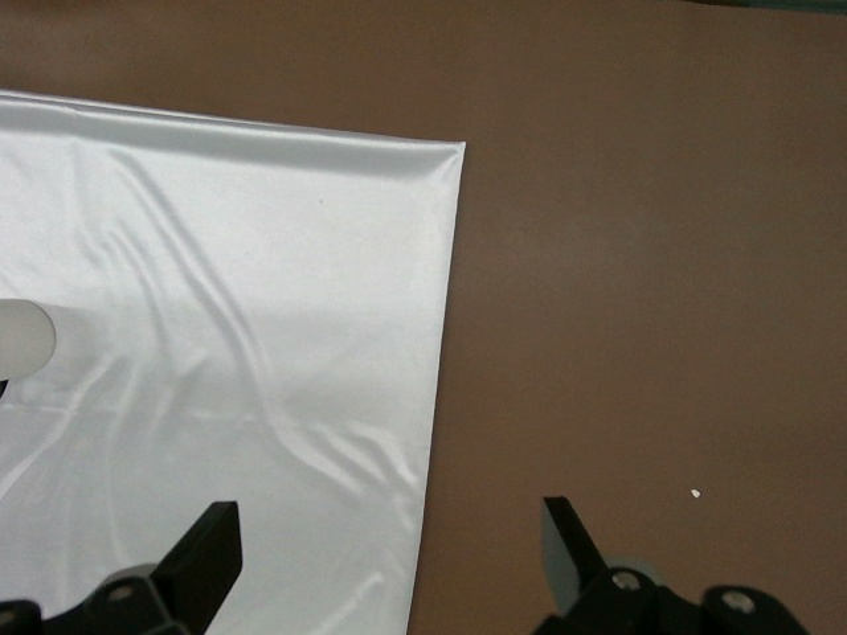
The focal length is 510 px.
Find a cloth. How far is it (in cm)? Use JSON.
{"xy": [236, 277], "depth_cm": 56.7}
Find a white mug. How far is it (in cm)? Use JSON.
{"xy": [28, 334], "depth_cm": 56.8}
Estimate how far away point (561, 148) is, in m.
0.549
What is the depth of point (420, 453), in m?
0.574
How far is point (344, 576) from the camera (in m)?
0.588
